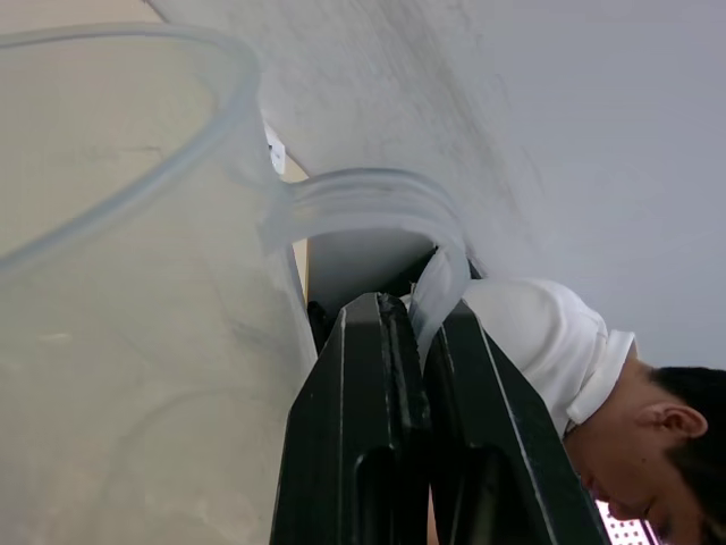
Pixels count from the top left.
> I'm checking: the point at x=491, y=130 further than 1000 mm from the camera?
No.
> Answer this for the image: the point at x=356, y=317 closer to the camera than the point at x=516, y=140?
Yes.
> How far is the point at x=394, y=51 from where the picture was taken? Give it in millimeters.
About 539 mm.
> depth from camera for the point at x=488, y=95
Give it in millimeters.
About 595 mm.
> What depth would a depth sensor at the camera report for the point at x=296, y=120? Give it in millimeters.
About 587 mm.
